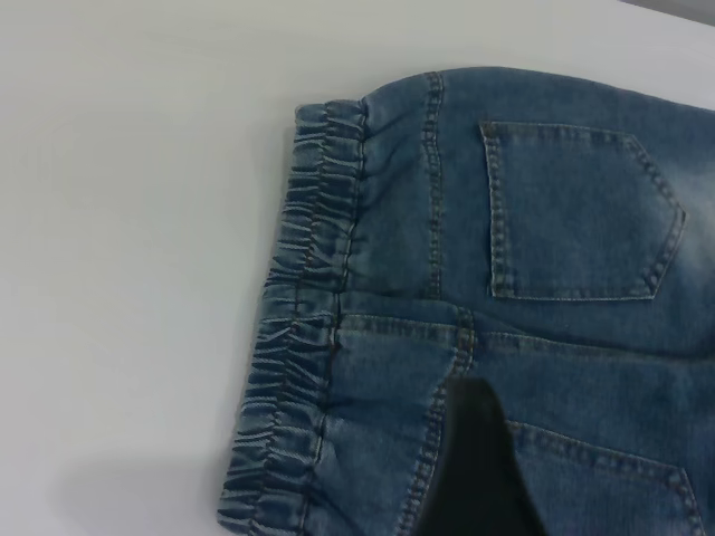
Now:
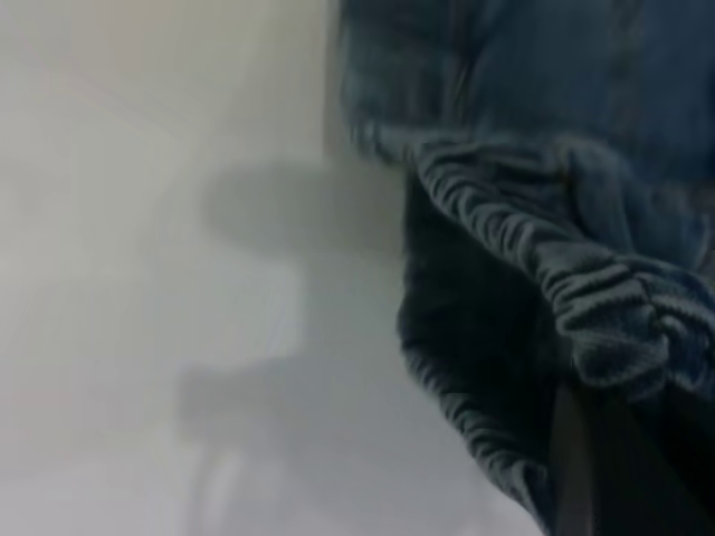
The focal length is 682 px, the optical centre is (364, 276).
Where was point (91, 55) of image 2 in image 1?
[84, 211]
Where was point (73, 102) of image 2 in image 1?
[68, 237]
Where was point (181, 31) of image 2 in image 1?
[145, 202]
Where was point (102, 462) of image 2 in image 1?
[50, 482]
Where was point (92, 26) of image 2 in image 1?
[88, 195]
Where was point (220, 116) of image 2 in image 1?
[165, 253]
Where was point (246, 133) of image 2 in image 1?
[181, 264]
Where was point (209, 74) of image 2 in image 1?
[160, 228]
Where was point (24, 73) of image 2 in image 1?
[38, 218]
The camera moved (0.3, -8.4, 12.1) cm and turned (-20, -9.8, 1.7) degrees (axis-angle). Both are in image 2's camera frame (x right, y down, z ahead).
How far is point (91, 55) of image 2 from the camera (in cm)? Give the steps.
Match in image 1: (84, 211)
Lens distortion: small
With the camera's turn undone = (84, 211) rotated by (20, 9.8, -1.7) degrees = (188, -30)
Parallax in x = 188 - 91 = 97 px
Pixels from centre = 188 - 364 = -176 px
Depth = (focal length * move right - pixels from centre * move ahead) / parallax = (682 * 0.3 - (-176) * 12.1) / 97 = (204.6 - (-2129.6)) / 97 = 2334.2 / 97 = 24.1 cm
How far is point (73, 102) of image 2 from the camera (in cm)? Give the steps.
Match in image 1: (68, 237)
Lens distortion: small
With the camera's turn undone = (68, 237) rotated by (20, 9.8, -1.7) degrees = (177, 0)
Parallax in x = 177 - 73 = 104 px
Pixels from centre = 177 - 364 = -187 px
Depth = (focal length * move right - pixels from centre * move ahead) / parallax = (682 * 0.3 - (-187) * 12.1) / 104 = (204.6 - (-2262.7)) / 104 = 2467.3 / 104 = 23.7 cm
